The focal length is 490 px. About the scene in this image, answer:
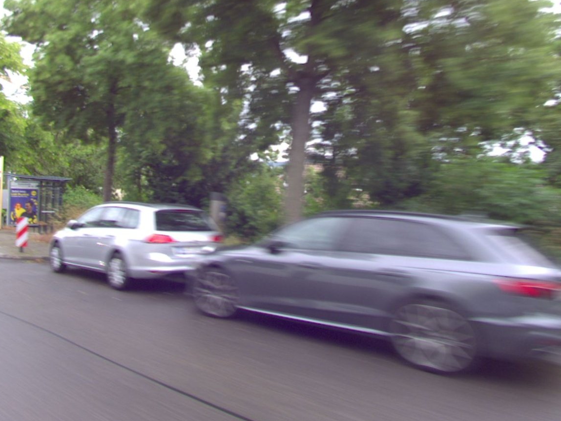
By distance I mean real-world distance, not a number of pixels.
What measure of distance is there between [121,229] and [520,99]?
669cm

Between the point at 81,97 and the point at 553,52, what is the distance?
39.7 feet

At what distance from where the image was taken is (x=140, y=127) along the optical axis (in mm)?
12599

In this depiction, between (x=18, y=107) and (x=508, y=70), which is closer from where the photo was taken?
(x=508, y=70)

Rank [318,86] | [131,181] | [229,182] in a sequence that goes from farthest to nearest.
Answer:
[131,181] → [229,182] → [318,86]

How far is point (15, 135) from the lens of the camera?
26662 millimetres

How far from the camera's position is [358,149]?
13016 mm

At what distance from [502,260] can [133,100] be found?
11.7 metres

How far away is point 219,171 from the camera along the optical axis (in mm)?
17596

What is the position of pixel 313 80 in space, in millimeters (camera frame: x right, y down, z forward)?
(625, -2432, 9320)

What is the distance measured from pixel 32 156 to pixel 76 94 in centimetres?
1423

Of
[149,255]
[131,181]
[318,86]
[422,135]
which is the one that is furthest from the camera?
[131,181]

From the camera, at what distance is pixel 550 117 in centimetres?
1253

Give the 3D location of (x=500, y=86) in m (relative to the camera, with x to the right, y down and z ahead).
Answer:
(3.39, -1.87, 7.71)

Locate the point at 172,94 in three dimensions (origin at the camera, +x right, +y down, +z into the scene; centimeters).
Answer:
(-289, -298, 1263)

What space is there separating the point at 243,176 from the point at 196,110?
6.29m

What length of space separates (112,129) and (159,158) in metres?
4.71

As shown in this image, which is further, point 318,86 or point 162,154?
point 162,154

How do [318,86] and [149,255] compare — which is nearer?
[149,255]

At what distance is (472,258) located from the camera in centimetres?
441

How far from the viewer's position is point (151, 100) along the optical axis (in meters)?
12.4

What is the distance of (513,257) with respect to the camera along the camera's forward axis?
4.27m

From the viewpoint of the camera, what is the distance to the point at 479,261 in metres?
4.25
